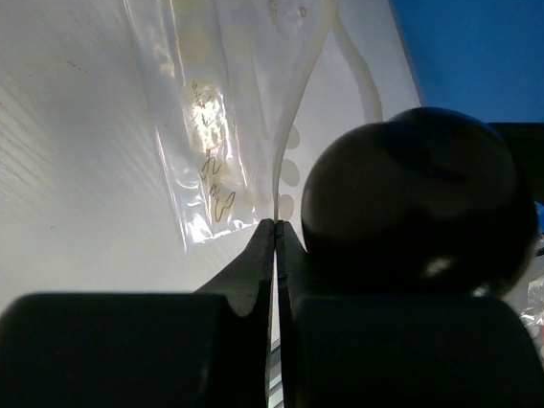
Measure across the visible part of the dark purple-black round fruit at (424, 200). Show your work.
True size ≈ 5.7 cm
Endpoints: (303, 199), (533, 202)
Size in pixels = sqrt((533 - 303)^2 + (202 - 199)^2) = 230 px
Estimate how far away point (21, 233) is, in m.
0.188
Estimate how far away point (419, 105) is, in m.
0.286
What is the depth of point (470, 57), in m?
0.194
